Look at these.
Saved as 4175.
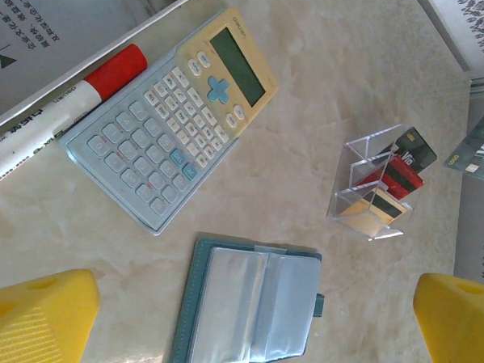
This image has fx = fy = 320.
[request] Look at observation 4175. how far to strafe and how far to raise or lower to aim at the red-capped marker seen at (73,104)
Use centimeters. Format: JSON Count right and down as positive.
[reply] {"right_cm": -9.8, "down_cm": -3.0}
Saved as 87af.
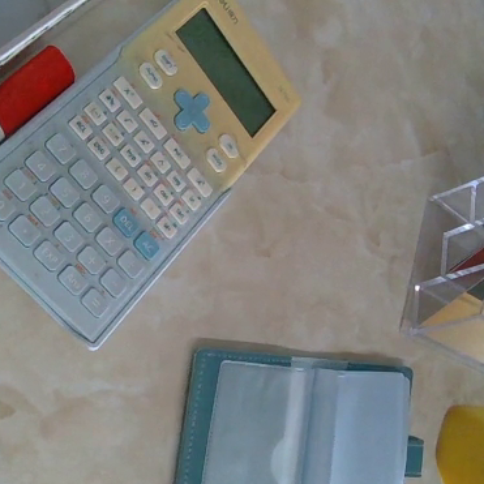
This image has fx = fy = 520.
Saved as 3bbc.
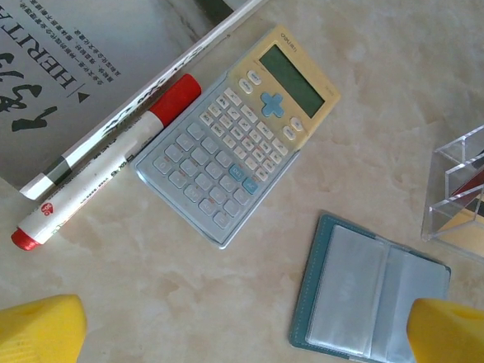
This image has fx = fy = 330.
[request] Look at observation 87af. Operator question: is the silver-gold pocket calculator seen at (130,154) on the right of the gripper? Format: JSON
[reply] {"result": false}
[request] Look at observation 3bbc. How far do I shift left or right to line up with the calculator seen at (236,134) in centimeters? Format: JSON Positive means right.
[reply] {"right_cm": -0.6}
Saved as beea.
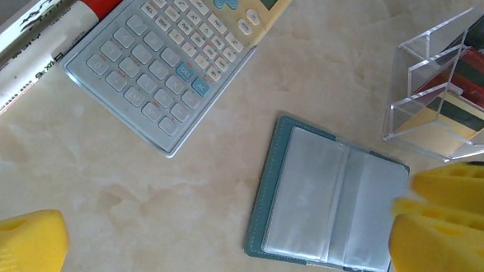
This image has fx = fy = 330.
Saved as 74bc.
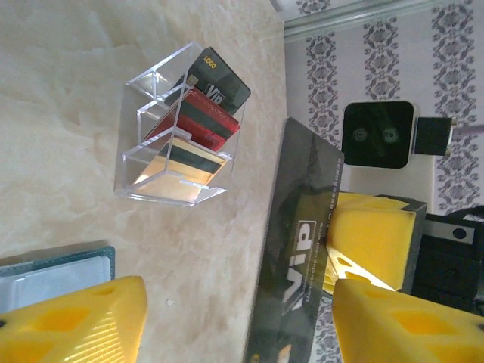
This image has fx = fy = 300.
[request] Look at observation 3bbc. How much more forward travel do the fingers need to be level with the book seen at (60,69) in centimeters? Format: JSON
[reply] {"result_cm": 10.6}
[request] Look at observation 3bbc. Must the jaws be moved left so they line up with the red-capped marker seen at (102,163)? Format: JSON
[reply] {"result": true}
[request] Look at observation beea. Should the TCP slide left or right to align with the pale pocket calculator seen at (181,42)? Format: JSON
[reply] {"result": "left"}
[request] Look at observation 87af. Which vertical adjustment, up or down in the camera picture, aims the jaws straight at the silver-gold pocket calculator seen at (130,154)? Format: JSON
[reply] {"result": "up"}
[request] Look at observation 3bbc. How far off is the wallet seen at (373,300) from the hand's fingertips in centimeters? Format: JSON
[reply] {"result_cm": 21.0}
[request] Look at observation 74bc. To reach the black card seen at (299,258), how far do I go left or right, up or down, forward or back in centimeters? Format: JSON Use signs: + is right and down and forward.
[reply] {"right_cm": 1.9, "down_cm": -0.8, "forward_cm": 0.7}
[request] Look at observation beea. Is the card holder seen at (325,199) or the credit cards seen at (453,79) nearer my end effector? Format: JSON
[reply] {"result": "card holder"}
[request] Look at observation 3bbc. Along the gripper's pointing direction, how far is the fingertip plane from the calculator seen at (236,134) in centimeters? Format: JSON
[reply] {"result_cm": 15.0}
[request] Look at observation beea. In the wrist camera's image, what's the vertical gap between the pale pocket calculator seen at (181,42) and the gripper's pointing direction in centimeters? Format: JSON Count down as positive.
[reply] {"down_cm": -2.3}
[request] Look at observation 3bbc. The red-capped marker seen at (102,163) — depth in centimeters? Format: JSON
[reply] {"result_cm": 19.0}
